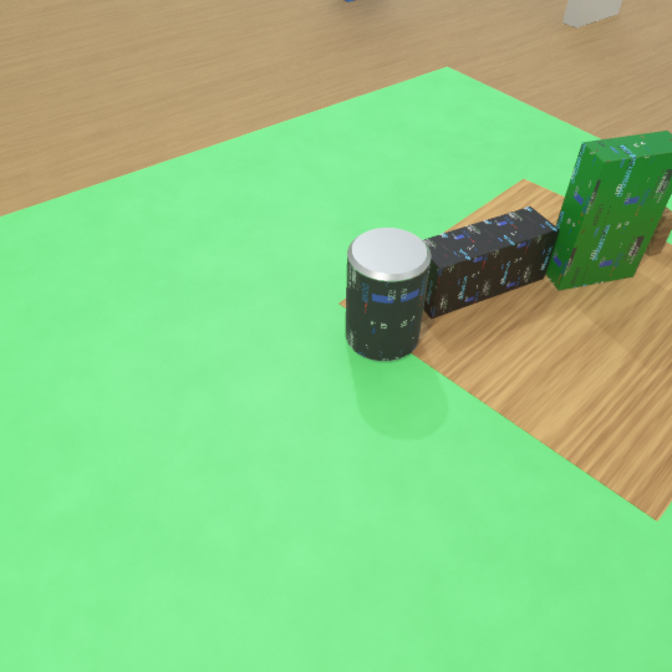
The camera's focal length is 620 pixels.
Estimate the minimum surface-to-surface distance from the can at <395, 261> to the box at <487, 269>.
Around 21 mm
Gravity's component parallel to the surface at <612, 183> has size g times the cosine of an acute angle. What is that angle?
Around 0 degrees
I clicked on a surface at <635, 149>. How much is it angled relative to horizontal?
Around 1 degree
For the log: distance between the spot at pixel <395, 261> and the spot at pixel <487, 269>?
Around 139 mm
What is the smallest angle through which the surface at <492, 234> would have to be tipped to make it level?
Around 0 degrees
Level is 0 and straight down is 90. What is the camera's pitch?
Around 46 degrees
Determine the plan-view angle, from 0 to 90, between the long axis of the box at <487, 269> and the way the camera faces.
Around 63 degrees
